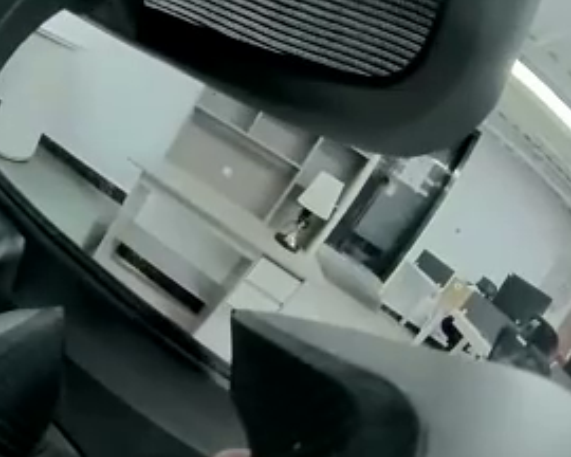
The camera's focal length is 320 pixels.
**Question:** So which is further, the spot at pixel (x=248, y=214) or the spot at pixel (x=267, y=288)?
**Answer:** The spot at pixel (x=248, y=214).

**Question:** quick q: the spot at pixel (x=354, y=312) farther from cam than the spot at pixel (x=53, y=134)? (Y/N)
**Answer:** Y.

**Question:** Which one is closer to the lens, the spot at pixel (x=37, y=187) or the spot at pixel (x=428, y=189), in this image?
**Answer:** The spot at pixel (x=37, y=187).

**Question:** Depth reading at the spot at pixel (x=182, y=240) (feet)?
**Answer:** About 5.6 ft.

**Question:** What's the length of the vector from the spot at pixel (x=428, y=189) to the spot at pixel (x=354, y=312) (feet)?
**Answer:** About 6.7 ft.

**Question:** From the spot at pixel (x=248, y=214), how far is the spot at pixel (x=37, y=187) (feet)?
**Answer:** About 3.7 ft.

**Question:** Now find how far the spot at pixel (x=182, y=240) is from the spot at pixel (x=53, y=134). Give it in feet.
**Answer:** About 3.3 ft.

